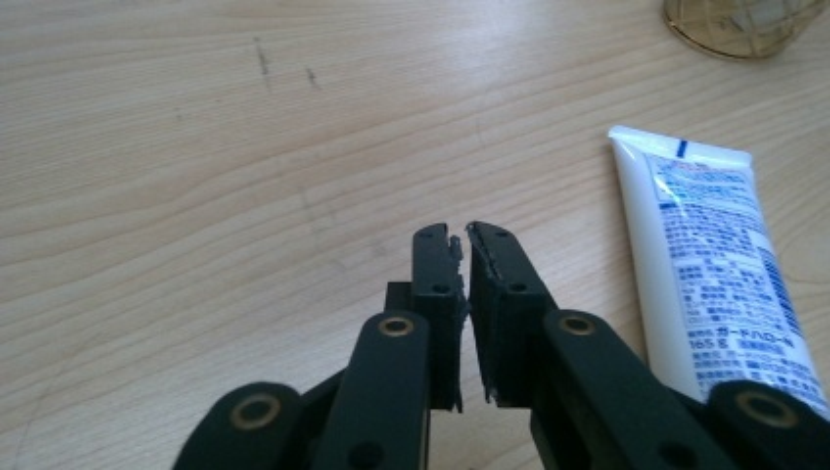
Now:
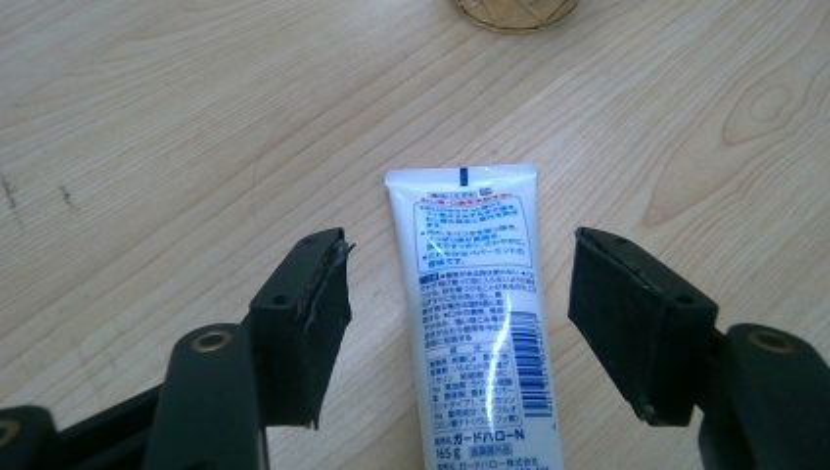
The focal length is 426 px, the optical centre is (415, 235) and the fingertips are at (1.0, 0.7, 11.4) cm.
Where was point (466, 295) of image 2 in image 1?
[713, 224]
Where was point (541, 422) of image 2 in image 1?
[800, 340]
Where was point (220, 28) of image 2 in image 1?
out of view
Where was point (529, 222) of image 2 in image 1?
[754, 193]
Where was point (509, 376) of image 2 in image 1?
[769, 294]
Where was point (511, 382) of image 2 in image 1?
[771, 299]
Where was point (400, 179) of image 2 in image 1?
[625, 134]
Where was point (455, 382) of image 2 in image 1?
[713, 286]
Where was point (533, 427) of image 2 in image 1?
[797, 341]
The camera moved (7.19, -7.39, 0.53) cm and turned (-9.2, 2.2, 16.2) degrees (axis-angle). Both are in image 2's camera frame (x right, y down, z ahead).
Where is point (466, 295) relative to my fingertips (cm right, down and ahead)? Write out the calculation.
Same point in image 1: (713, 224)
Lens distortion: small
With the camera's turn undone = (713, 224) rotated by (9.2, -2.2, -16.2) degrees = (674, 75)
Parallax in y = 75 − 295 = -220 px
Pixels from centre = 75 − 235 = -160 px
Depth = (focal length × move down − pixels from centre × move ahead) ÷ parallax = (426 × (-7.39) − (-160) × 0.53) ÷ (-220) = (-3148.14 − (-84.8)) ÷ (-220) = -3063.34 ÷ (-220) = 13.9 cm
Right of the camera = (x − centre x) × depth ÷ focal length = (466 − 415) × 13.9 ÷ 426 = 1.7 cm
Down from the camera = (y − centre y) × depth ÷ focal length = (295 − 235) × 13.9 ÷ 426 = 2.0 cm
Offset = (right, down, depth) − fingertips = (1.7, 2.0, 13.9) − (1.0, 0.7, 11.4) = (0.7, 1.3, 2.5) cm
Between the fingers? no
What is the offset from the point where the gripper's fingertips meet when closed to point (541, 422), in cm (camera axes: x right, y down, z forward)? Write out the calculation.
Same point in image 1: (800, 340)
Lens distortion: small
With the camera's turn undone = (800, 340) rotated by (9.2, -2.2, -16.2) degrees = (773, 164)
Parallax in y = 164 − 422 = -258 px
Pixels from centre = 164 − 235 = -71 px
Depth = (focal length × move down − pixels from centre × move ahead) ÷ parallax = (426 × (-7.39) − (-71) × 0.53) ÷ (-258) = (-3148.14 − (-37.63)) ÷ (-258) = -3110.51 ÷ (-258) = 12.1 cm
Right of the camera = (x − centre x) × depth ÷ focal length = (541 − 415) × 12.1 ÷ 426 = 3.6 cm
Down from the camera = (y − centre y) × depth ÷ focal length = (422 − 235) × 12.1 ÷ 426 = 5.3 cm
Offset = (right, down, depth) − fingertips = (3.6, 5.3, 12.1) − (1.0, 0.7, 11.4) = (2.6, 4.6, 0.7) cm
Between the fingers? no
